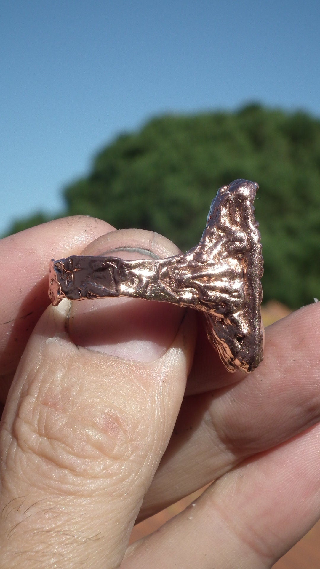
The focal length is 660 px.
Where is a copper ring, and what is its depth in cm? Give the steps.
Position in the image: (190, 277)
Edge pixels: (50, 277), (259, 277)
Size in pixels = 259 - 50 = 209 px
True size ≈ 2.6 cm
Depth = focal length × true size / size in pixels = 660 × 2.6 / 209 = 8.2 cm
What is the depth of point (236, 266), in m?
0.083
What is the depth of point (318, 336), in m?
0.100
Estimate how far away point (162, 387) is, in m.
0.082
